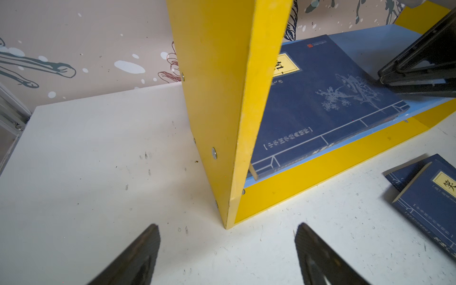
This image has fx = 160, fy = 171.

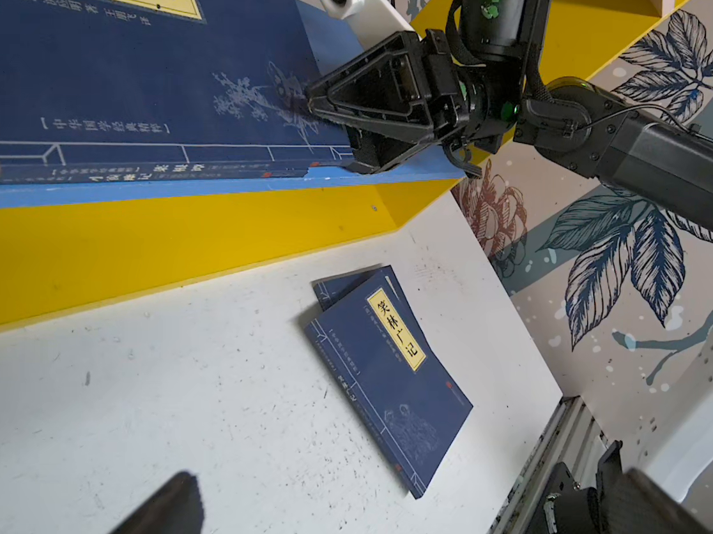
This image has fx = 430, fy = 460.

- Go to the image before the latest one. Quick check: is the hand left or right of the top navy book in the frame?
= left
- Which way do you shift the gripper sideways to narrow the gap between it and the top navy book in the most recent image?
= left
